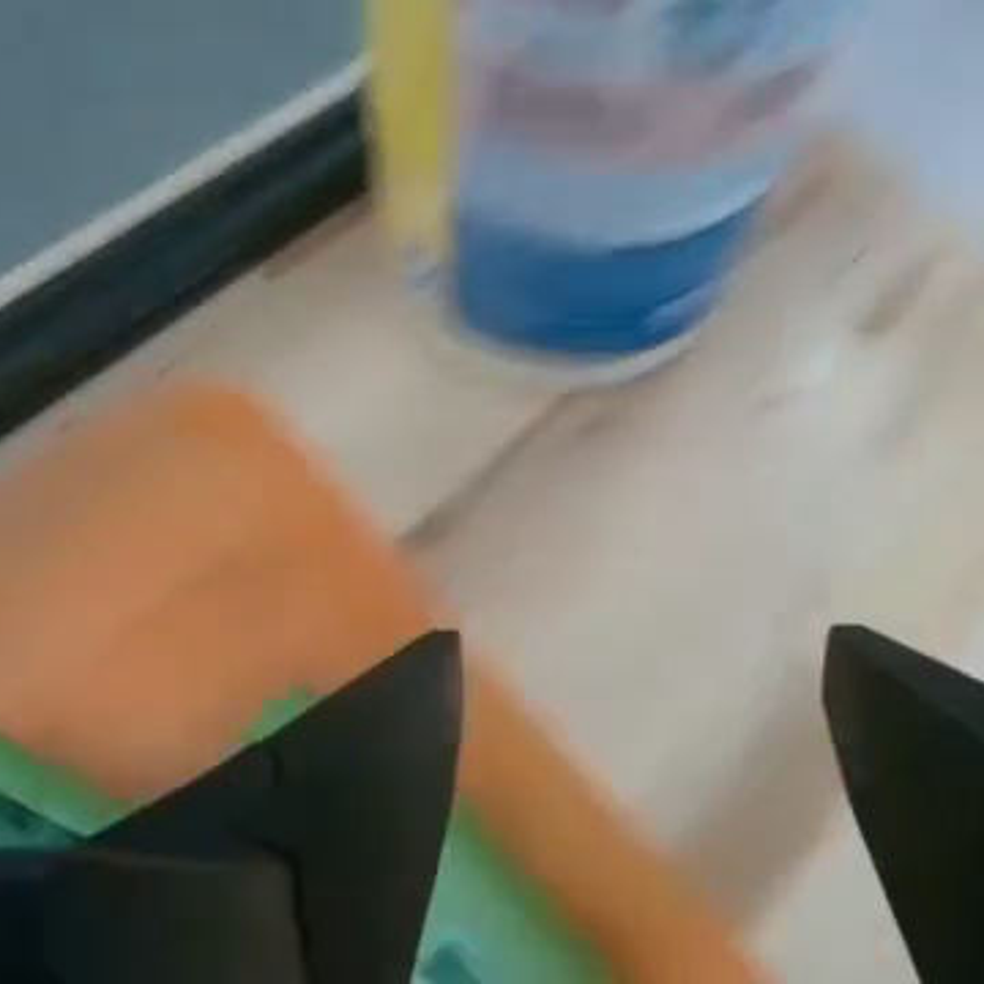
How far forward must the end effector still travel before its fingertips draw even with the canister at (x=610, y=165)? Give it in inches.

Around 3.8 inches forward.

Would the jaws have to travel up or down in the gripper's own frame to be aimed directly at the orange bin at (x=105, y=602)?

To aim directly at the orange bin at (x=105, y=602), the end effector must shift, in its own frame, down.

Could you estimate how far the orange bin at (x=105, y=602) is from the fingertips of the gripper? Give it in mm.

Something like 170 millimeters.

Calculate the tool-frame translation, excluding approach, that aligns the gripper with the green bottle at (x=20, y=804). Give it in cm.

Move 11.9 centimeters to the left and 5.9 centimeters down.

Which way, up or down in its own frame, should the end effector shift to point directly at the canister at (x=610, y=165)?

To aim directly at the canister at (x=610, y=165), the end effector must shift, in its own frame, up.

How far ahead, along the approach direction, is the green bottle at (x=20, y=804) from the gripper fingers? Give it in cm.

4.4 centimeters in the pointing direction.

